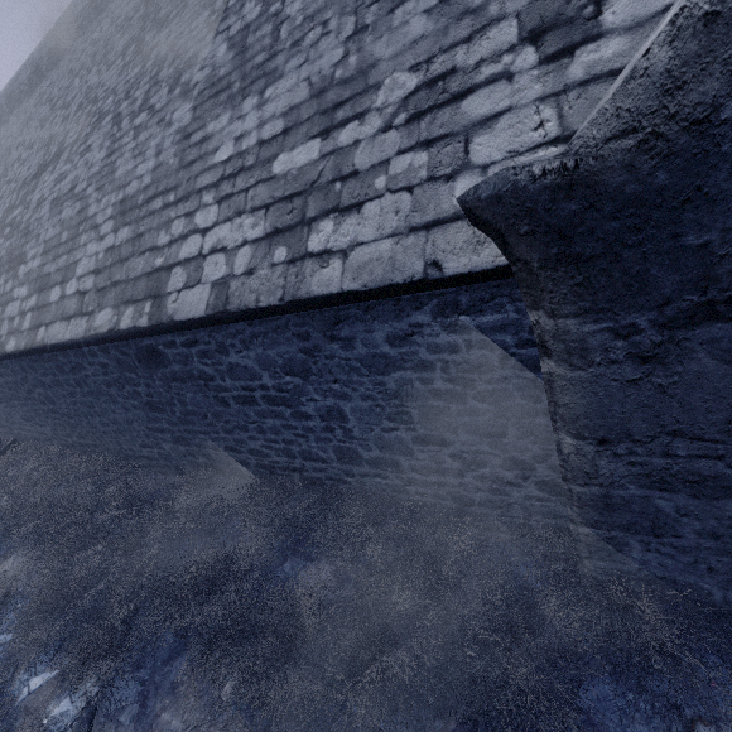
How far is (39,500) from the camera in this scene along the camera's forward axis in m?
7.49

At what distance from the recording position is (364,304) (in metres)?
3.10

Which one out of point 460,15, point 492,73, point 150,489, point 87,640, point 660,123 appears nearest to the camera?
point 660,123

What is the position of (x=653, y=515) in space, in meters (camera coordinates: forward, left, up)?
(2.58, -1.76, -0.91)

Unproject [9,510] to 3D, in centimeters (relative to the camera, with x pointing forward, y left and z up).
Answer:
(734, 660, -266)

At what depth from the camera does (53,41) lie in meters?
10.1

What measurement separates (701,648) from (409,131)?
12.9 ft

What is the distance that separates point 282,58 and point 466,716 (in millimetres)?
5636

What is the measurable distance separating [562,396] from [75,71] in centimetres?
1180

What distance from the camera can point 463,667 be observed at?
3.01m

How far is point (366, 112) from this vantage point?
3.06 metres

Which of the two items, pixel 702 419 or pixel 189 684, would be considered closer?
pixel 702 419

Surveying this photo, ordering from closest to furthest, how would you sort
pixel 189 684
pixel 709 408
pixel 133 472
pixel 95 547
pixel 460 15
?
pixel 709 408, pixel 460 15, pixel 189 684, pixel 95 547, pixel 133 472

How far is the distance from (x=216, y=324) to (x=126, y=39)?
22.2 ft

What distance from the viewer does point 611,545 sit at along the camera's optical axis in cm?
288

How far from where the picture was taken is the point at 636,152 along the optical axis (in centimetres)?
153

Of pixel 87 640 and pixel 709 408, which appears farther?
pixel 87 640

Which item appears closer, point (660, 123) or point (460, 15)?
point (660, 123)

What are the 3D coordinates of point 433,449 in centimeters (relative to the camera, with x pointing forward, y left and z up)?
(371, -60, -75)

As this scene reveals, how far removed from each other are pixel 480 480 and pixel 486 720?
5.30ft

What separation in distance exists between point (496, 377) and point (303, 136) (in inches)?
102

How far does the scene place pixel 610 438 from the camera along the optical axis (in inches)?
93.0

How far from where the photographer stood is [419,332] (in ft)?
9.87
